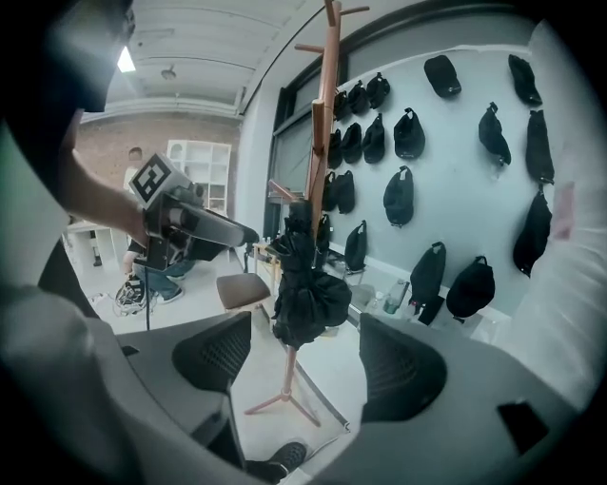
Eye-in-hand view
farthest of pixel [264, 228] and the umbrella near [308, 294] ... Pixel [264, 228].
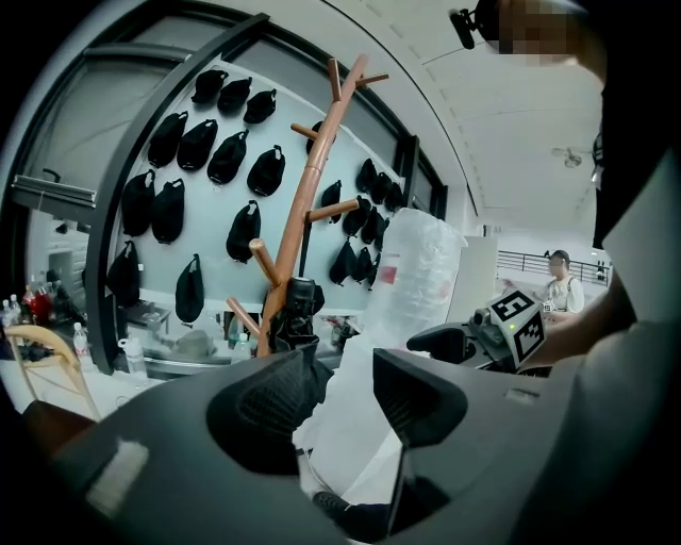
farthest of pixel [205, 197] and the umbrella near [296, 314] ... Pixel [205, 197].
